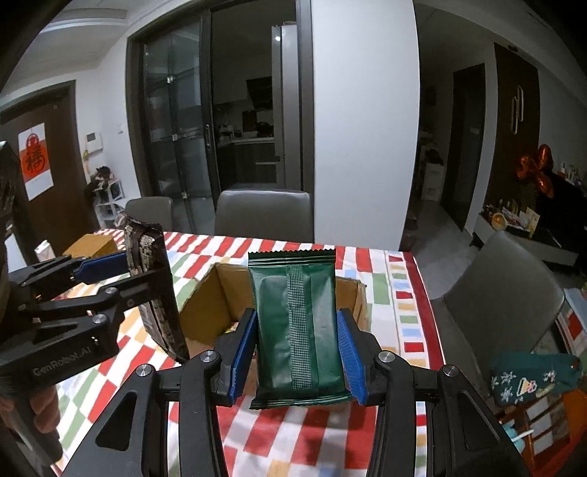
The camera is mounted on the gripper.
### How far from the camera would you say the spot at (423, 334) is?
around 15.1 inches

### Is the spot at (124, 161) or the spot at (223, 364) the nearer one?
the spot at (223, 364)

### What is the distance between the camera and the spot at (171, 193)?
around 69.2 inches

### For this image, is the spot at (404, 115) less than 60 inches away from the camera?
yes

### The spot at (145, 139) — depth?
around 58.1 inches

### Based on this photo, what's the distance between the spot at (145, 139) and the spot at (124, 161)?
around 11.8 inches

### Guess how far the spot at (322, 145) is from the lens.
around 47.2 inches

